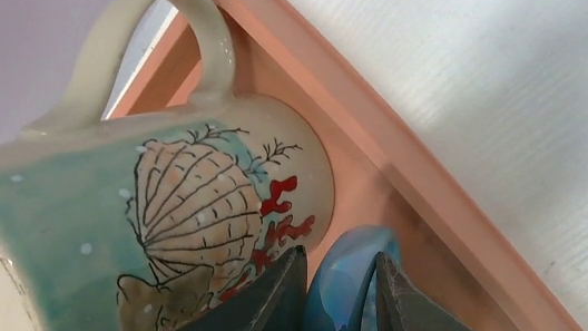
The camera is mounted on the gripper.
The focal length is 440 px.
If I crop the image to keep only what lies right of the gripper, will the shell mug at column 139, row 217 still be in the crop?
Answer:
no
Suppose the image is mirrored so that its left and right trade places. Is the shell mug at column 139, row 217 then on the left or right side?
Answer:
right
